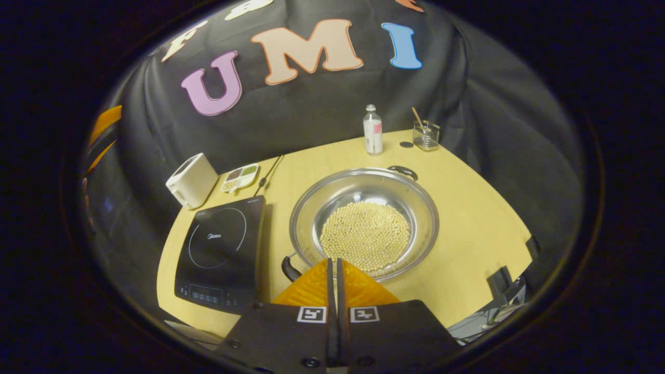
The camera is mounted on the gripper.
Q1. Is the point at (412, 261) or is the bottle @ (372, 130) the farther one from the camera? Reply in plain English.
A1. Of the point at (412, 261) and the bottle @ (372, 130), the camera is farther from the bottle @ (372, 130).

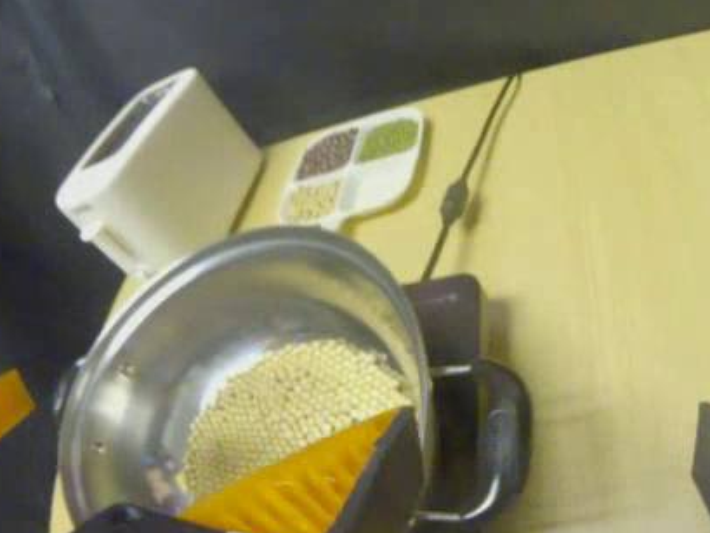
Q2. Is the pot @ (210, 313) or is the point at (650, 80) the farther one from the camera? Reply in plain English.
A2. Of the pot @ (210, 313) and the point at (650, 80), the camera is farther from the point at (650, 80).

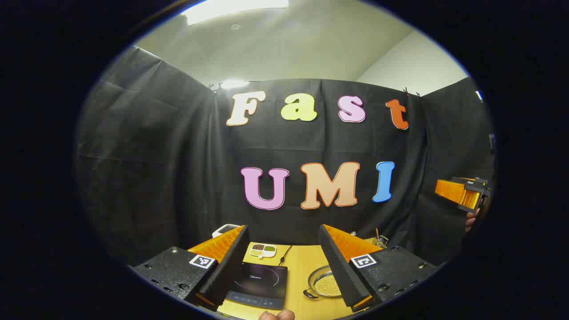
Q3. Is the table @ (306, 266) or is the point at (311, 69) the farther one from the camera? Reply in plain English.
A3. Of the table @ (306, 266) and the point at (311, 69), the camera is farther from the point at (311, 69).

